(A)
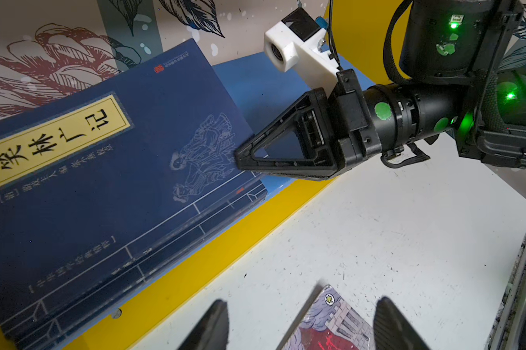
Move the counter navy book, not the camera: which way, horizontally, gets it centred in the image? Right
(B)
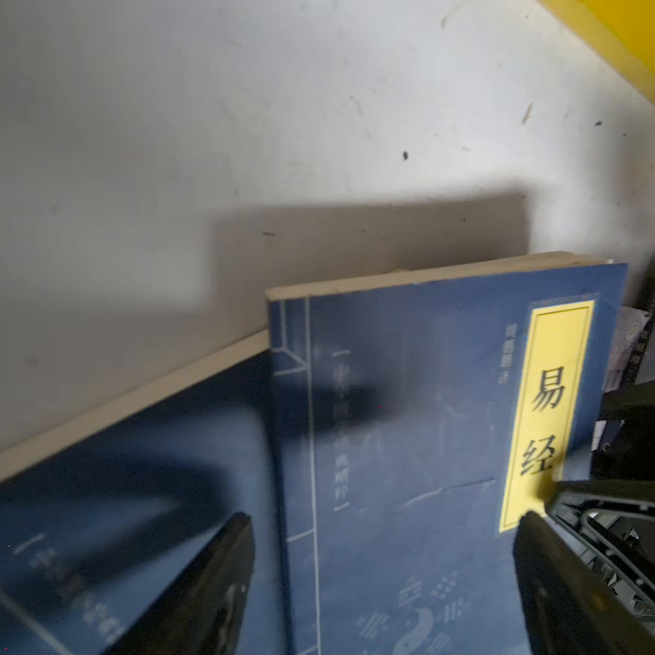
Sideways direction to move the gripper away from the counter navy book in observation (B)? Left
